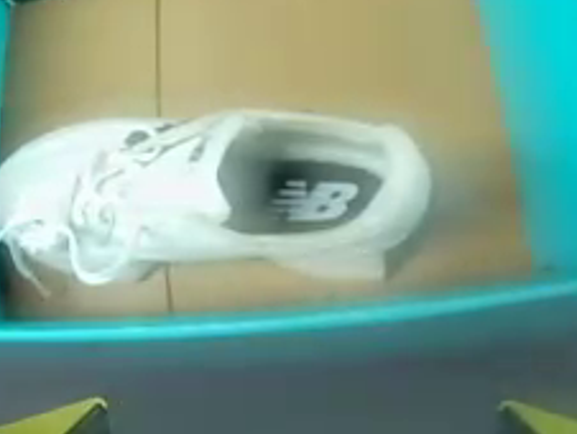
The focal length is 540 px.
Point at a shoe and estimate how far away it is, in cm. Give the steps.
Pixel: (103, 202)
Edge pixels: (206, 119), (209, 259)
Size in the image = sqrt((209 - 206)^2 + (259 - 119)^2) = 140 px
True size ≈ 7.1 cm
Depth = focal length * true size / size in the image = 540 * 7.1 / 140 = 27.4 cm
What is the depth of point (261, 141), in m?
0.274
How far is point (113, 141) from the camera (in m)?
0.298
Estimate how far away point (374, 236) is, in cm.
28.4
